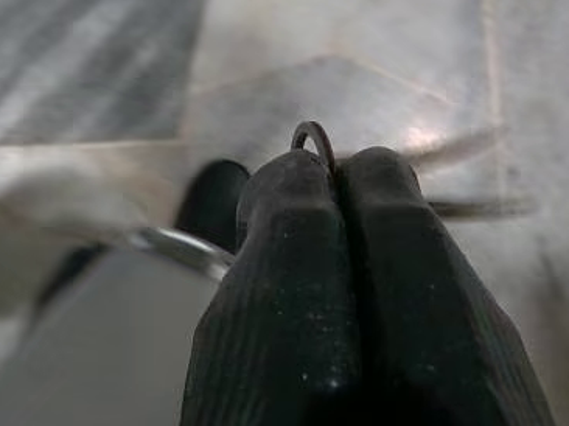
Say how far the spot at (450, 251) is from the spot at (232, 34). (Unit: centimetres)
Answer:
57.4
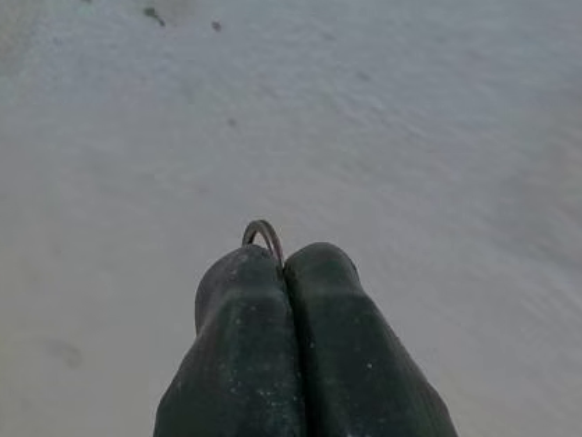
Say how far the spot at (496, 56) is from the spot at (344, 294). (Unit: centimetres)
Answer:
13.2
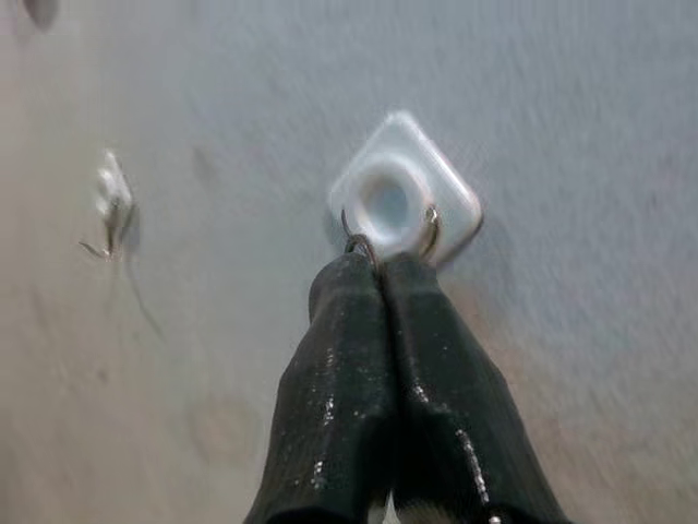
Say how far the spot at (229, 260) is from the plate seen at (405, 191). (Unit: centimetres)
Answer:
10.5
